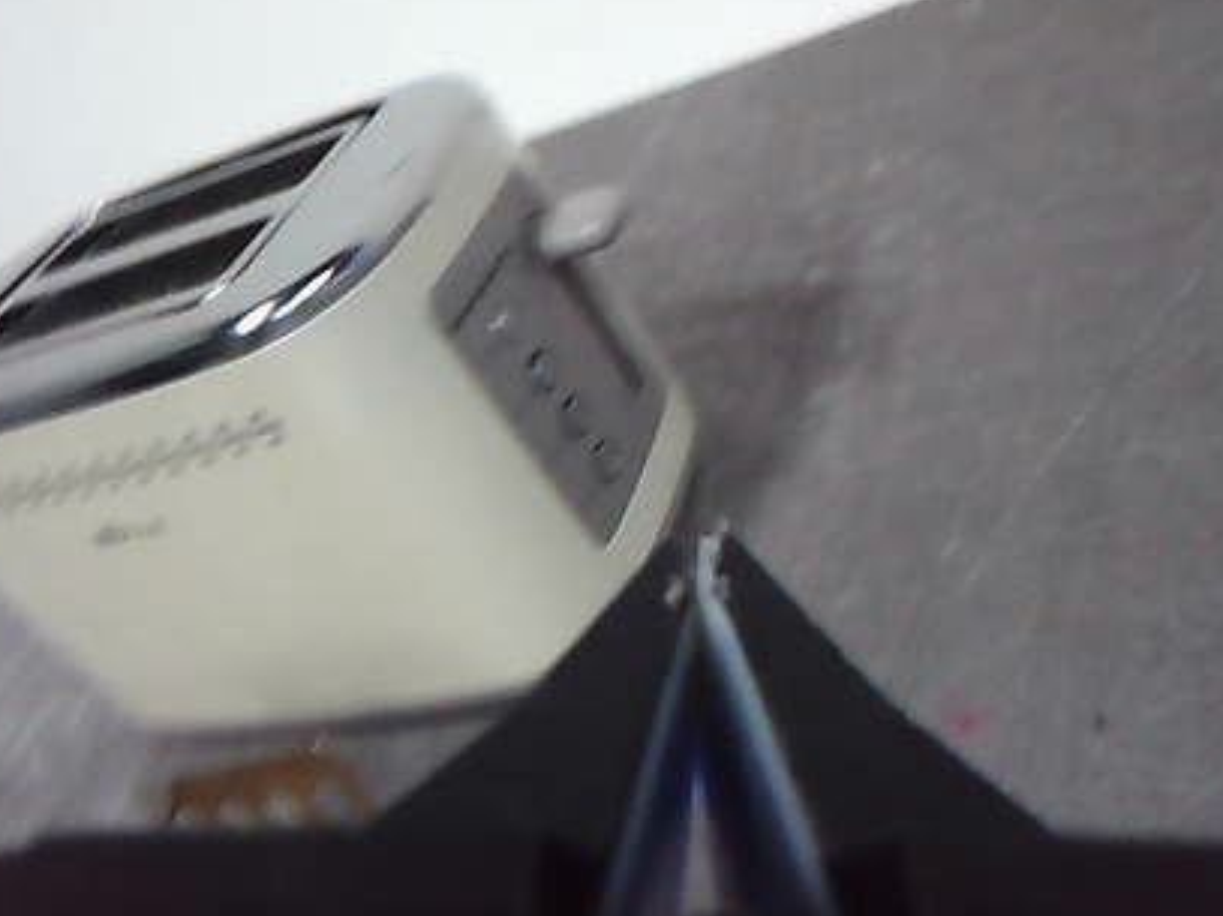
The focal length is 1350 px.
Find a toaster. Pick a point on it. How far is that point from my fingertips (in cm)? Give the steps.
Where the fingertips would meet: at (710, 636), depth ≈ 12.3 cm
Toaster: at (304, 436), depth ≈ 38.8 cm
Ahead = object depth - fingertip depth = 38.8 - 12.3 = 26.5 cm
Right of the fingertips ≈ -11.4 cm
Down from the fingertips ≈ 0.6 cm
Total distance = √(ahead² + right² + down²) = √(26.5² + (-11.4)² + 0.6²) = 28.9 cm
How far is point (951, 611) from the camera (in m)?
0.41
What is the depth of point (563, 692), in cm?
9.6
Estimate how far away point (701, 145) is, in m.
0.78
